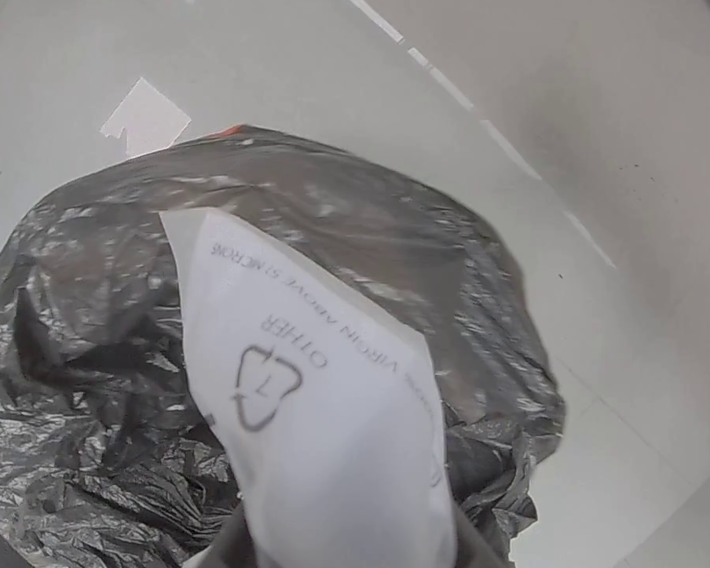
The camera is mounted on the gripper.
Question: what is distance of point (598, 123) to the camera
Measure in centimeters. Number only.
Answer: 35.8

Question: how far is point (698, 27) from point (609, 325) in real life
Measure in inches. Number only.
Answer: 14.8

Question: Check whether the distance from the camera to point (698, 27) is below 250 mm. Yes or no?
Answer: no

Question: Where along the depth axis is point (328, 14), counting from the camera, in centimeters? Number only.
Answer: 29.6

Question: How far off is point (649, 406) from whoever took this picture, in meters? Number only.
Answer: 0.512

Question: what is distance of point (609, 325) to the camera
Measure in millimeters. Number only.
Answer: 446

